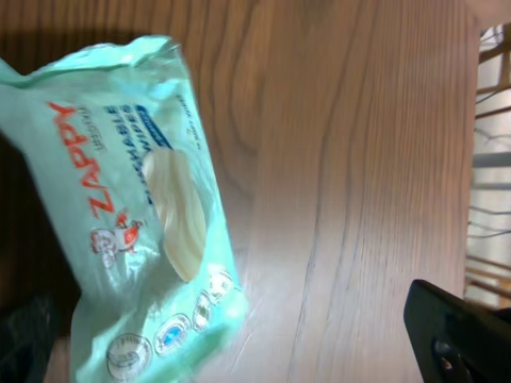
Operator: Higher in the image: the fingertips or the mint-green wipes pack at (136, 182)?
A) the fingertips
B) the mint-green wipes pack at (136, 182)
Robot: B
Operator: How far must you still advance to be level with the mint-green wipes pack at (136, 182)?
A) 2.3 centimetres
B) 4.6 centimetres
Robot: A
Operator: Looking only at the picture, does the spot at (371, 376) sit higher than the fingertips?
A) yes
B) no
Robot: B
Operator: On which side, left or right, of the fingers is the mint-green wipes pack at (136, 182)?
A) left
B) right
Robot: A
